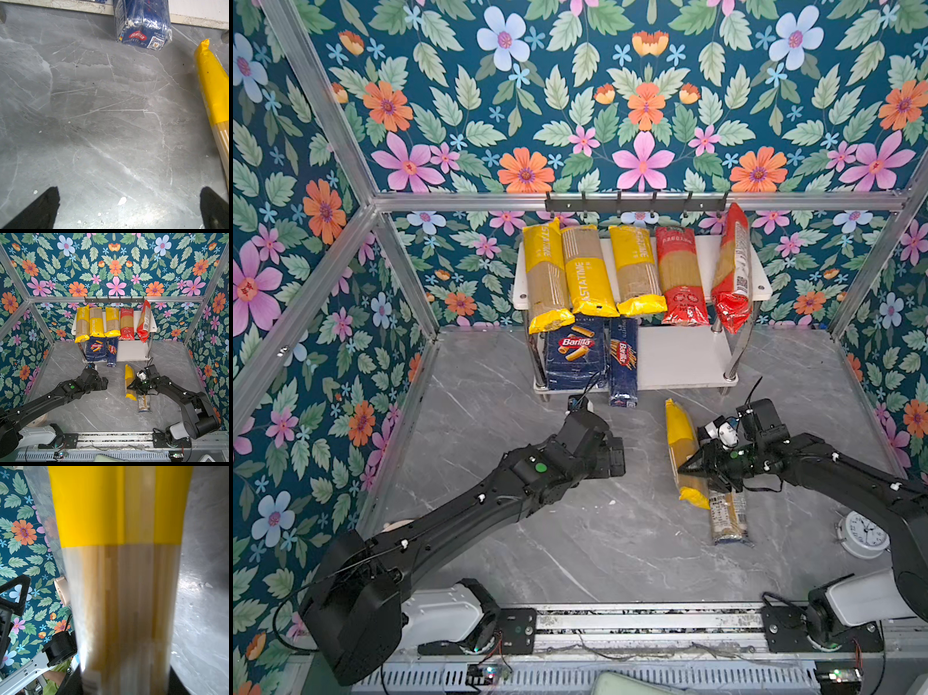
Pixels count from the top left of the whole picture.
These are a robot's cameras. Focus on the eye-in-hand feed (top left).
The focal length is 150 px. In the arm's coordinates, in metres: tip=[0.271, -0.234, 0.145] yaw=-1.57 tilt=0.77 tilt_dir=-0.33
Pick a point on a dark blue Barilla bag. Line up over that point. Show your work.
Dark blue Barilla bag: pixel (141, 19)
Where the gripper would land: (102, 172)
Offset right in the image ≈ 0.022 m
Offset up in the image ≈ 0.162 m
Image right, in the arm's axes = (cos(yaw), sin(yaw)) = (cos(-1.57), sin(-1.57)) = (0.001, -1.000)
Image up, in the arm's axes = (-sin(yaw), cos(yaw)) = (1.000, 0.001)
Move = offset right × image right + offset up × image up = 0.022 × (0.001, -1.000) + 0.162 × (1.000, 0.001) = (0.162, -0.022) m
Goal = tip + move = (0.271, -0.234) + (0.162, -0.022) = (0.433, -0.256) m
Length of the move = √(0.162² + (-0.022)²) = 0.163 m
Lined up already (within 0.02 m)? 0.163 ≥ 0.02, so no
